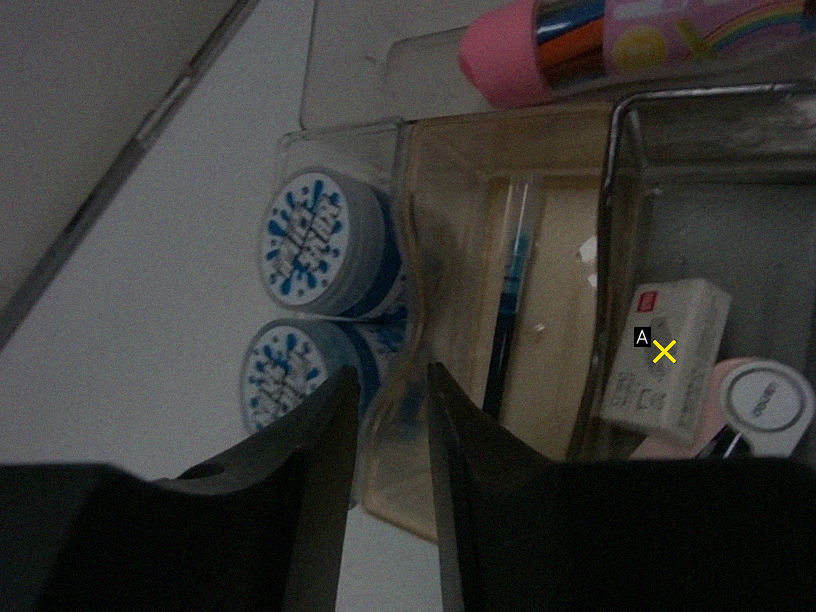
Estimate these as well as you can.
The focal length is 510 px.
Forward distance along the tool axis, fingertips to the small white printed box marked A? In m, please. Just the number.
0.019
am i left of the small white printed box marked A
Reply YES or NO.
YES
